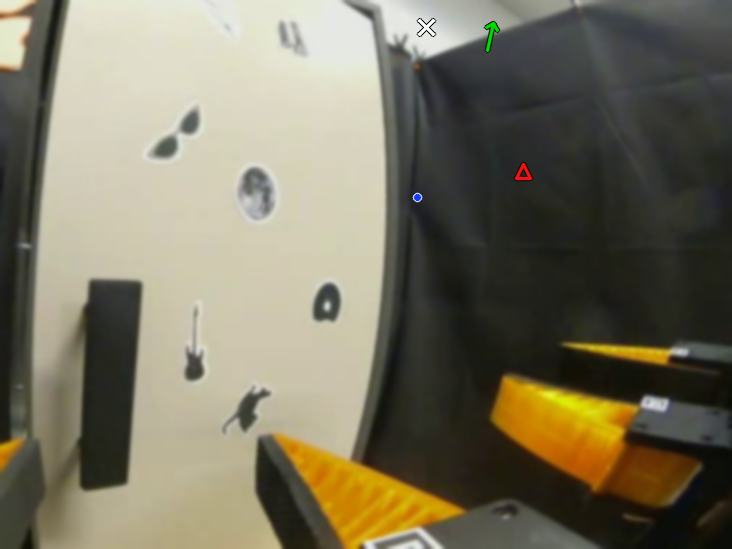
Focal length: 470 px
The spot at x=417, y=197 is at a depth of 4 feet.
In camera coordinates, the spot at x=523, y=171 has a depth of 4 feet.
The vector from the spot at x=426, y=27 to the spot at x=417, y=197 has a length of 3 feet.
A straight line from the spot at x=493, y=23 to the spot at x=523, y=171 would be 5 feet long.
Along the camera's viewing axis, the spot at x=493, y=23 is 7 feet out.
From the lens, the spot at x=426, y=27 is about 5 feet away.
